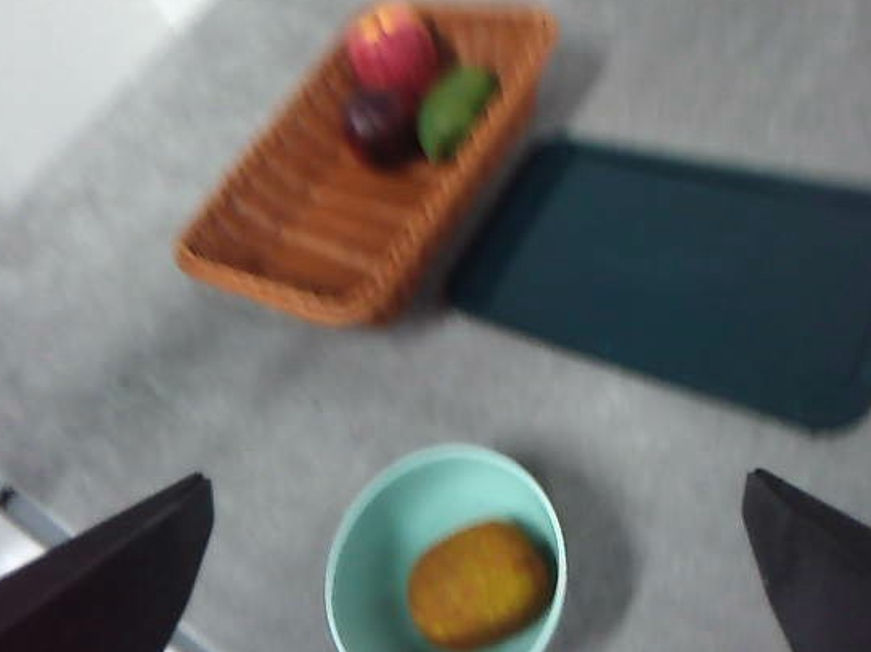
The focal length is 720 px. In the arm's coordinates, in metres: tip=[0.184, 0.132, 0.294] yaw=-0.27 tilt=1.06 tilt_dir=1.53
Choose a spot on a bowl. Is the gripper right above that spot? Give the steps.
Bowl: pixel (372, 611)
Going straight down, the gripper lands: below the picture
Offset right in the picture ~ -0.149 m
Offset up in the picture ~ 0.053 m
Picture right, in the arm's axes = (cos(yaw), sin(yaw)) = (cos(-0.27), sin(-0.27)) = (0.964, -0.267)
Picture up, in the arm's axes = (-sin(yaw), cos(yaw)) = (0.267, 0.964)
Move = offset right * picture right + offset up * picture up = -0.149 * (0.964, -0.267) + 0.053 * (0.267, 0.964) = (-0.129, 0.091) m
Goal = tip + move = (0.184, 0.132) + (-0.129, 0.091) = (0.055, 0.223) m
Distance to move = sqrt((-0.129)**2 + 0.091**2) = 0.158 m
Lined up (within 0.02 m)? 0.158 >= 0.02, so no
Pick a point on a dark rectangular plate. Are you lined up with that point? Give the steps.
Dark rectangular plate: pixel (704, 275)
Going straight down, the gripper lands: below the picture
Offset right in the picture ~ 0.049 m
Offset up in the picture ~ 0.236 m
Picture right, in the arm's axes = (cos(yaw), sin(yaw)) = (cos(-0.27), sin(-0.27)) = (0.964, -0.267)
Picture up, in the arm's axes = (-sin(yaw), cos(yaw)) = (0.267, 0.964)
Move = offset right * picture right + offset up * picture up = 0.049 * (0.964, -0.267) + 0.236 * (0.267, 0.964) = (0.110, 0.214) m
Goal = tip + move = (0.184, 0.132) + (0.110, 0.214) = (0.294, 0.346) m
Distance to move = sqrt(0.110**2 + 0.214**2) = 0.241 m
Lined up (within 0.02 m)? 0.241 >= 0.02, so no
